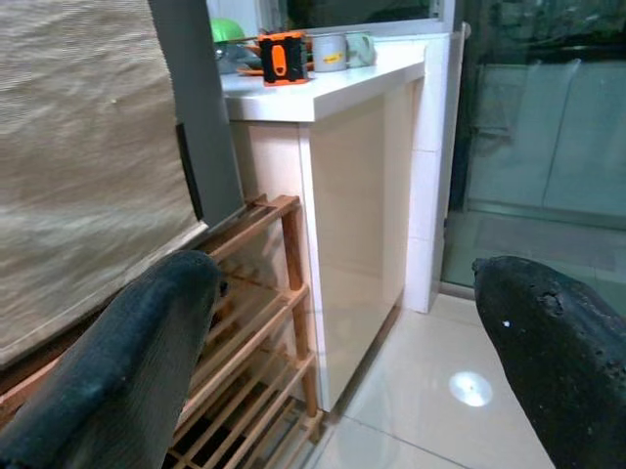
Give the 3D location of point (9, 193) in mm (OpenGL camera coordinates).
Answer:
(-238, 29, -309)

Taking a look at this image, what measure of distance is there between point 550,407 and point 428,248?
45.25 inches

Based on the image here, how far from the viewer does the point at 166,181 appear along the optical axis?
44.0 centimetres

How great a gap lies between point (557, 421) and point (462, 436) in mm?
1008

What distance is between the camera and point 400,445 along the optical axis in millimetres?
912

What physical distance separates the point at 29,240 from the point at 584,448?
38.4cm

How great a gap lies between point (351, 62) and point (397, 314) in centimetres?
78.6

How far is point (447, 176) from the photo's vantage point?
111.8 centimetres

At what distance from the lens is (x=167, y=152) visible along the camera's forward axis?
17.14 inches

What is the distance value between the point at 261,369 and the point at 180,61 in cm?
59.0

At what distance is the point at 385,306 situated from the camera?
1.113 meters

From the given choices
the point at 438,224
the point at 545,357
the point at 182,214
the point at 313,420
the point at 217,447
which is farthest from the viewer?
the point at 438,224

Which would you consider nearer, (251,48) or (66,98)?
(66,98)

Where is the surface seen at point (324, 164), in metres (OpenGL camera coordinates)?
(0.021, 0.111, -0.667)

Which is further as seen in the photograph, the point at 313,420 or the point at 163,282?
the point at 313,420

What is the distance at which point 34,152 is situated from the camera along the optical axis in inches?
12.53

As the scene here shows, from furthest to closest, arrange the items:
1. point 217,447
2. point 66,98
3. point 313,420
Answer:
point 313,420 → point 217,447 → point 66,98

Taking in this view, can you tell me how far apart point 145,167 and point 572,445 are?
0.421m

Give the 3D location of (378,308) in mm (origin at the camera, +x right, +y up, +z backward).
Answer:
(177, -210, -1056)

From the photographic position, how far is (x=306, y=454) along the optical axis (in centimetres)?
90.6

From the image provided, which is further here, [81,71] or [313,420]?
[313,420]

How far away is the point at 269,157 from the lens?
671 mm

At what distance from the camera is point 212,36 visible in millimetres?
477
